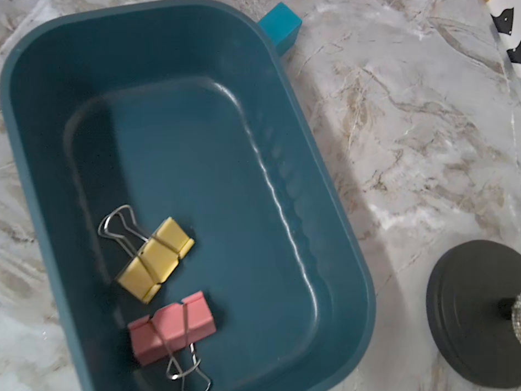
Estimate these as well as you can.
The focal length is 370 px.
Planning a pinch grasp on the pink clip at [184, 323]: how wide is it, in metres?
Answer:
Probably around 0.027 metres.
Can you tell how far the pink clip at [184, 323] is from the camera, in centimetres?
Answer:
Depth: 23.8 centimetres.
